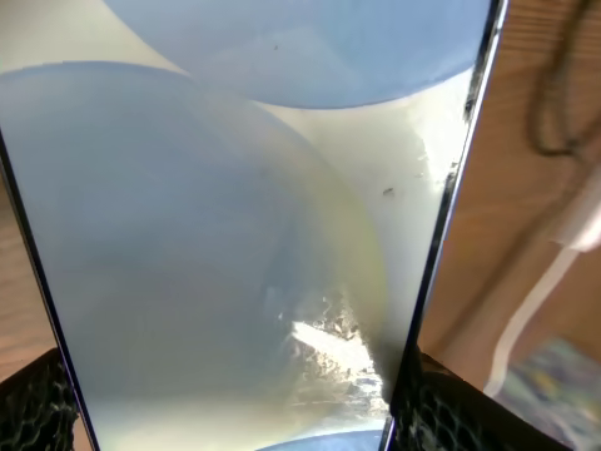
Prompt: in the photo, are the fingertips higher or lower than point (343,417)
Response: higher

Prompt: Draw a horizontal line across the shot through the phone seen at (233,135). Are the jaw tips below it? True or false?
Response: true

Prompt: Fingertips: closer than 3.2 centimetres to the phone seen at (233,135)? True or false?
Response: false

